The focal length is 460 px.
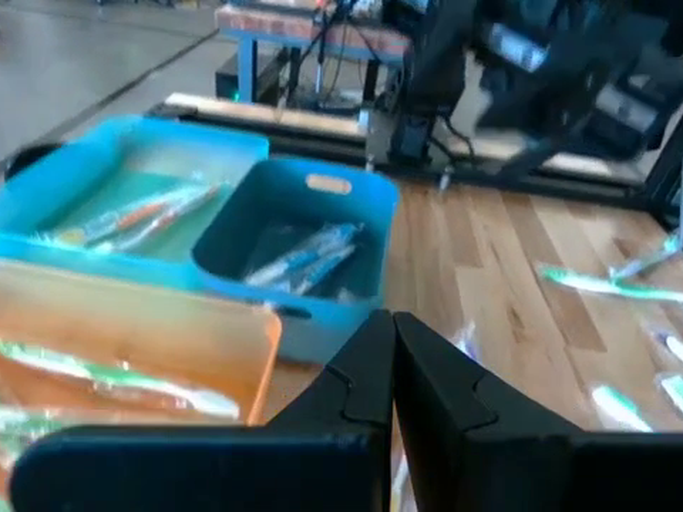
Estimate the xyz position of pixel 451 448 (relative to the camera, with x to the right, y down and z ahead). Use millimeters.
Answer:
(15, 27, 63)

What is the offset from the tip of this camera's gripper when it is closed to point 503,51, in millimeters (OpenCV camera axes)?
(81, -137, 154)

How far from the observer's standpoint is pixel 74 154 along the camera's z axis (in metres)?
0.476

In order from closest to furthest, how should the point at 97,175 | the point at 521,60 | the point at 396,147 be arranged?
the point at 521,60 → the point at 97,175 → the point at 396,147

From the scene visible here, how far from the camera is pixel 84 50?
380.7 centimetres

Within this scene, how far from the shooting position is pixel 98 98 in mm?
3064

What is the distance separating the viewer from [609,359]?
15.94 inches

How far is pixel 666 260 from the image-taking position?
0.561 metres

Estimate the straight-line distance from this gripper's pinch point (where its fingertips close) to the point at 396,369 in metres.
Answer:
0.023

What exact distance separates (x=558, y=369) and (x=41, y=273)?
404 mm

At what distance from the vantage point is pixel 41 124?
2649 mm

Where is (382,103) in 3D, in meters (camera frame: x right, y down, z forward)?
(0.070, -0.262, 0.790)

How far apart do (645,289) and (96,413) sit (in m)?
0.535

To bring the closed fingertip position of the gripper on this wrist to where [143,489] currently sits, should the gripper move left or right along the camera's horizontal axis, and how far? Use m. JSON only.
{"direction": "left", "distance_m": 0.027}

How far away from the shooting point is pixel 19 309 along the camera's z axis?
331 millimetres

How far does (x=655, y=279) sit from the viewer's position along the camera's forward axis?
52.0cm

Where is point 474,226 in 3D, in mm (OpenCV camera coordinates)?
(164, -36, 567)

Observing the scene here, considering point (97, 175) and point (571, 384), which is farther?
point (97, 175)

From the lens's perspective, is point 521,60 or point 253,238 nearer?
point 521,60

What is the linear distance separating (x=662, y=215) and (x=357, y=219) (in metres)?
0.473

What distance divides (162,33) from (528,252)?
16.169ft

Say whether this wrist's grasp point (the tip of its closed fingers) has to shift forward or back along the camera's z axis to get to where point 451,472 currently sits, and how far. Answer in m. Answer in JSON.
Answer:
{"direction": "back", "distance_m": 0.046}

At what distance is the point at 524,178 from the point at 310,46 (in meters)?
1.154

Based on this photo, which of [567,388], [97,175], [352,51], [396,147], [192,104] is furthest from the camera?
[352,51]

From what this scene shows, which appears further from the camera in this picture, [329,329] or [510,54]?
[329,329]

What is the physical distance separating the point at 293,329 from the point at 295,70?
272.3 cm

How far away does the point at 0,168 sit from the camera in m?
2.194
